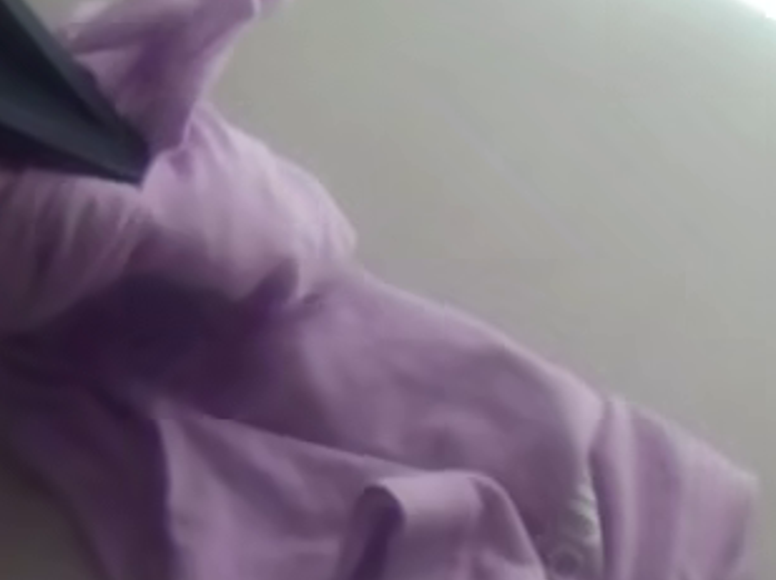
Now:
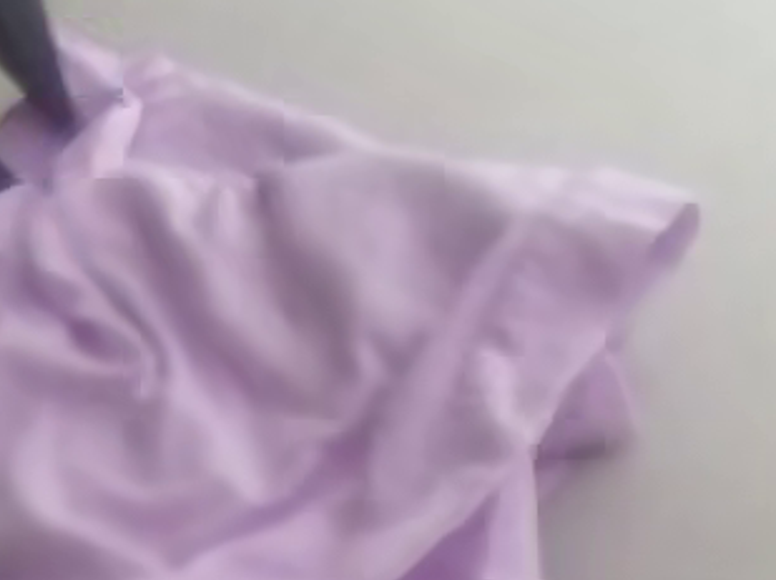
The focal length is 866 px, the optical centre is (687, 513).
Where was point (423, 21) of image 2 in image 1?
[452, 193]
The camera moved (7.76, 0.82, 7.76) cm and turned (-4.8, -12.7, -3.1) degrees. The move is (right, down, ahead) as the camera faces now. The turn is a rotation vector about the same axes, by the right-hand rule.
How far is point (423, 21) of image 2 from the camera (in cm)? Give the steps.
In image 1: (452, 193)
Lens distortion: too large to triangulate
Depth ≈ 25.9 cm
